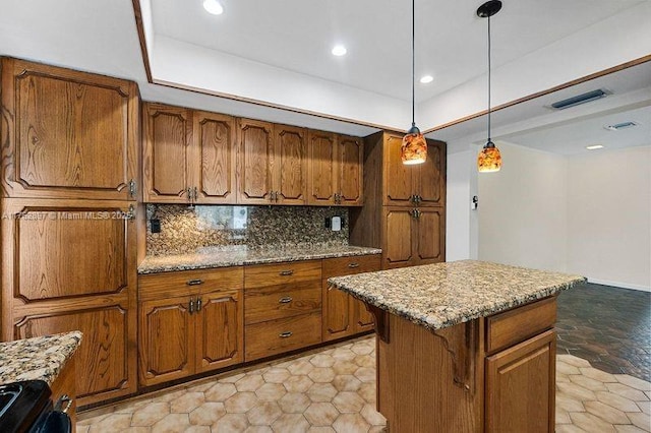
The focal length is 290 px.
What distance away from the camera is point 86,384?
1918 mm

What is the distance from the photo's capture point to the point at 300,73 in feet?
8.66

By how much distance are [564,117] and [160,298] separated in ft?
12.1

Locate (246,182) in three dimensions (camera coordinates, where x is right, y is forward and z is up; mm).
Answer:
(-743, 2752, 321)

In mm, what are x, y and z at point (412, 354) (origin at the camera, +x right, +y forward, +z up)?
(438, 1472, -695)

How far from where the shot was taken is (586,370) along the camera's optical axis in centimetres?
245

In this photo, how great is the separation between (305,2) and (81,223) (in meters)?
2.00

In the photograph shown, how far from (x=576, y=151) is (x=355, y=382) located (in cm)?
595

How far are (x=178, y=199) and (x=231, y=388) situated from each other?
1569 millimetres

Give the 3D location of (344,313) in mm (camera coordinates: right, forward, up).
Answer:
(190, 2943, -979)

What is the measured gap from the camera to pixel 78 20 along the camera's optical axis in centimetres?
144

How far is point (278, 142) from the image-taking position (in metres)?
2.90

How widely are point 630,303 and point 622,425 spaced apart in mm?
3471

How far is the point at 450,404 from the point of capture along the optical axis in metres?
1.31

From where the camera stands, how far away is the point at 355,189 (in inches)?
134

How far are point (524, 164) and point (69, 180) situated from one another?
20.0ft

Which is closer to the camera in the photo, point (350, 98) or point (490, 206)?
point (350, 98)

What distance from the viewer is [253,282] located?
2.47 m

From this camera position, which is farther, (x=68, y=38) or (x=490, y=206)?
(x=490, y=206)

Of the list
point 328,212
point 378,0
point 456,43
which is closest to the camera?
point 378,0

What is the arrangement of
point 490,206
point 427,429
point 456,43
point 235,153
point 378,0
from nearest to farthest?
point 427,429
point 378,0
point 456,43
point 235,153
point 490,206

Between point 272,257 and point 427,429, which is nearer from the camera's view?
point 427,429

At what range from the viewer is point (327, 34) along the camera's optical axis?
82.1 inches
